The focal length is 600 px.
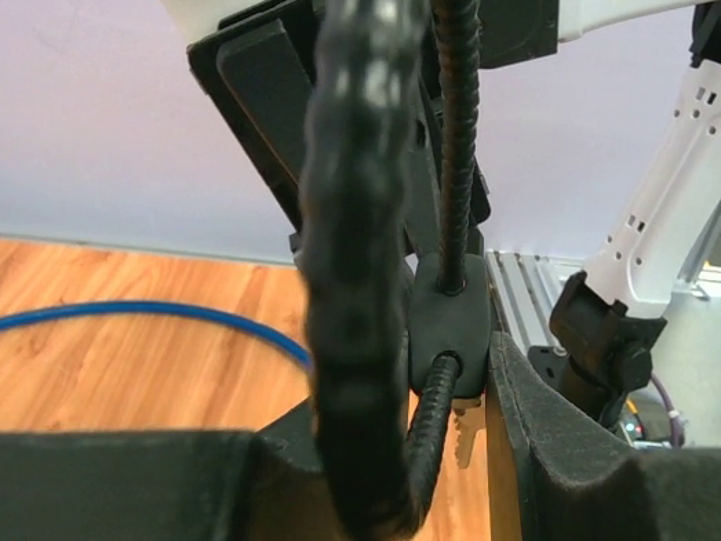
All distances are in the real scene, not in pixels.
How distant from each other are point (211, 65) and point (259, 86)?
0.055ft

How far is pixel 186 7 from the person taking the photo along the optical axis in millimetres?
180

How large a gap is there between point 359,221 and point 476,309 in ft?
0.29

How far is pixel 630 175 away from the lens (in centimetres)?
75.2

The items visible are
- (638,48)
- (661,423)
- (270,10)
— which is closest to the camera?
(270,10)

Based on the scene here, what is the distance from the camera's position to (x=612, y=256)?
1.492ft

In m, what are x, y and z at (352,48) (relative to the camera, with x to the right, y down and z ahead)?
(-0.001, -0.018, 0.050)

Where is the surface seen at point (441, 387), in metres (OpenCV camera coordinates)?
(0.016, 0.023, 0.116)

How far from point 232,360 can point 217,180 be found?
10.94 inches

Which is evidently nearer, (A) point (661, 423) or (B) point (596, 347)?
(B) point (596, 347)

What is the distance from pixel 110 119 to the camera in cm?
73.8

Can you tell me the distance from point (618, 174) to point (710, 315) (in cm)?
22.7

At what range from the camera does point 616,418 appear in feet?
1.72

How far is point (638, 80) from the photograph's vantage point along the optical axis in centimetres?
68.3

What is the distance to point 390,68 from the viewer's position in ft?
0.16

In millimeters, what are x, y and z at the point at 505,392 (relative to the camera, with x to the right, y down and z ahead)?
(24, 20, 96)

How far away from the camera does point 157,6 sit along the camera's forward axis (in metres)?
0.67

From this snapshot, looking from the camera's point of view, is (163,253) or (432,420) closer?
(432,420)

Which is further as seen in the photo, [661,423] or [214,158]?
[214,158]

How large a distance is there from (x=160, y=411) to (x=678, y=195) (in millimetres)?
451

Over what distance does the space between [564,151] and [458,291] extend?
66.7 centimetres

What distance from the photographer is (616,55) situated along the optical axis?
669mm

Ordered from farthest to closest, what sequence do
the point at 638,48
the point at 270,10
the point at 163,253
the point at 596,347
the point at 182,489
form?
the point at 163,253 > the point at 638,48 > the point at 596,347 > the point at 270,10 > the point at 182,489
